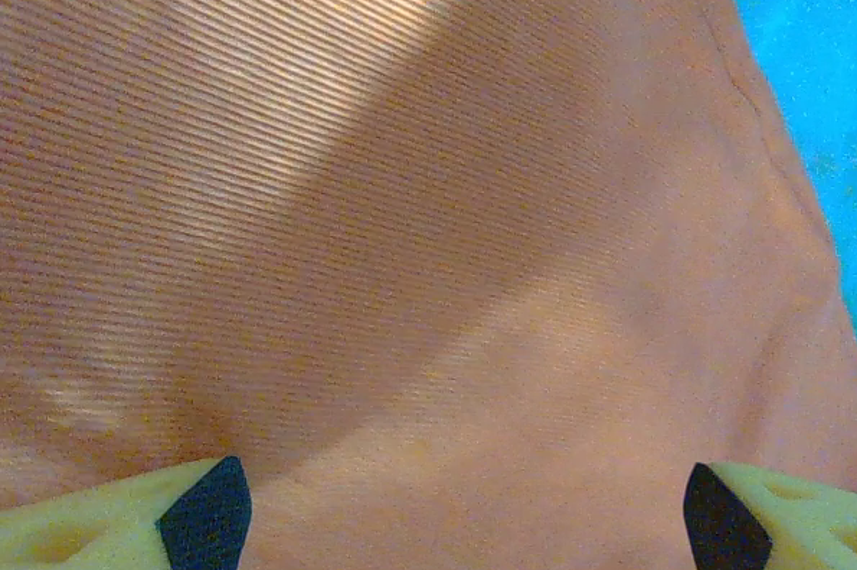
Question: Sideways and up-down adjustment to point the claw at the tan cloth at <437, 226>?
Answer: left by 0.007 m, up by 0.023 m

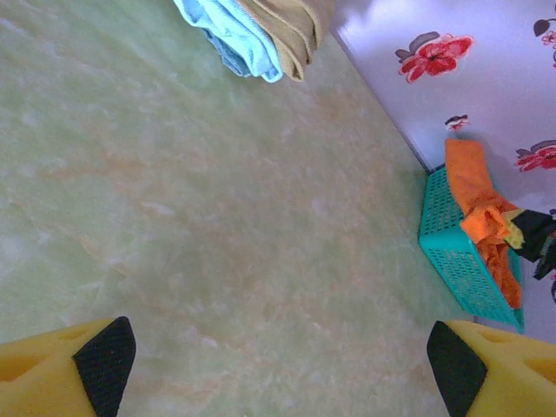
Question: Sideways and up-down adjustment to point the claw at the light blue cloth at <248, 51>?
Answer: left by 0.037 m, up by 0.043 m

